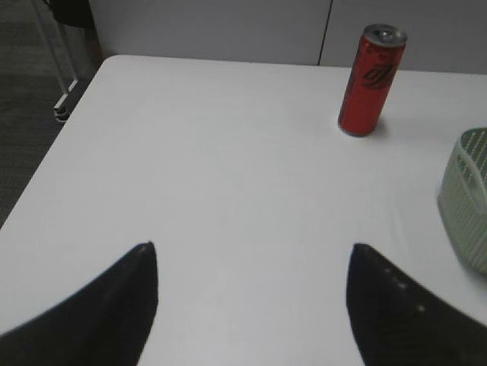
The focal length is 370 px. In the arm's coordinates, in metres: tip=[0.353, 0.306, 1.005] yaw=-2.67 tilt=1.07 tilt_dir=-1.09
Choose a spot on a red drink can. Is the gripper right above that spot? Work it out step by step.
Red drink can: at (370, 80)
Going straight down, the gripper lands: below the image
Error right in the image ≈ 0.153 m
Error up in the image ≈ 0.343 m
Image right, in the arm's axes = (cos(yaw), sin(yaw)) = (cos(-2.67), sin(-2.67)) = (-0.891, -0.454)
Image up, in the arm's axes = (-sin(yaw), cos(yaw)) = (0.454, -0.891)
Move = error right × image right + error up × image up = 0.153 × (-0.891, -0.454) + 0.343 × (0.454, -0.891) = (0.019, -0.375) m
Target = tip + move = (0.353, 0.306) + (0.019, -0.375) = (0.372, -0.069) m
Distance to move = √(0.019² + (-0.375)²) = 0.375 m
Lined up (within 0.02 m)? 0.375 ≥ 0.02, so no
